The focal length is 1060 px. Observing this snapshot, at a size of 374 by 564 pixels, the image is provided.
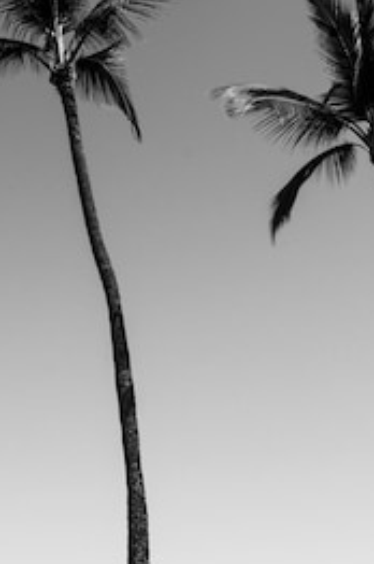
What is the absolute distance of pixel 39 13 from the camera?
22841 millimetres

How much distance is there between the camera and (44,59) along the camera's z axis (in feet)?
74.7

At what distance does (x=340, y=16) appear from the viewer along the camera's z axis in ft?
75.8

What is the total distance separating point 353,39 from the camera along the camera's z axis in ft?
75.6

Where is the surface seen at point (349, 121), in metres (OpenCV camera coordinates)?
(3.40, -3.34, 22.99)

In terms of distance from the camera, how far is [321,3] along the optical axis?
2318cm

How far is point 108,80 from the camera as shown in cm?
2397

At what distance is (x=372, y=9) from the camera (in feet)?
75.0

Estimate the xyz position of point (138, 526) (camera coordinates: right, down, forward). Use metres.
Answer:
(-0.85, 4.30, 18.30)

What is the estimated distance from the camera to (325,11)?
23141 millimetres

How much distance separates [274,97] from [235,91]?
0.83 metres

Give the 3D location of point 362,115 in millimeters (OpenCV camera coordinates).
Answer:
(3648, -3456, 22894)

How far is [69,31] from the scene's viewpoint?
75.5 feet

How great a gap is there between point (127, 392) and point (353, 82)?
330 inches
